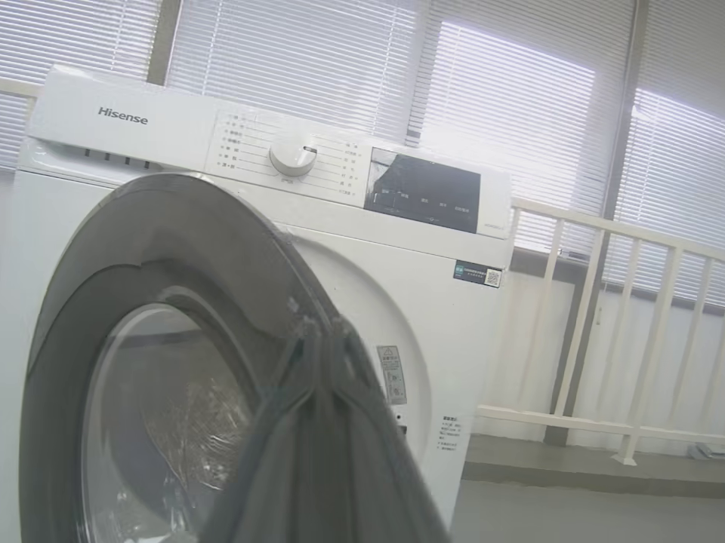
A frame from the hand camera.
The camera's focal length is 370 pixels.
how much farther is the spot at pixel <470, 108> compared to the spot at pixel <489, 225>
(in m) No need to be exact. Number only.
1.2
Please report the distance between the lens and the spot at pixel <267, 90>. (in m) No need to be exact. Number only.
1.6
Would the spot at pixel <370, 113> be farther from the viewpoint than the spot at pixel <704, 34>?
no
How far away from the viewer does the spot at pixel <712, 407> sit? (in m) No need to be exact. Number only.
1.8
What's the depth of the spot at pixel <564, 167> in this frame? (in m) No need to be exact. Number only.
1.8
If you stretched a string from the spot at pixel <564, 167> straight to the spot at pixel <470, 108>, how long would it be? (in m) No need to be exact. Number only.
0.5
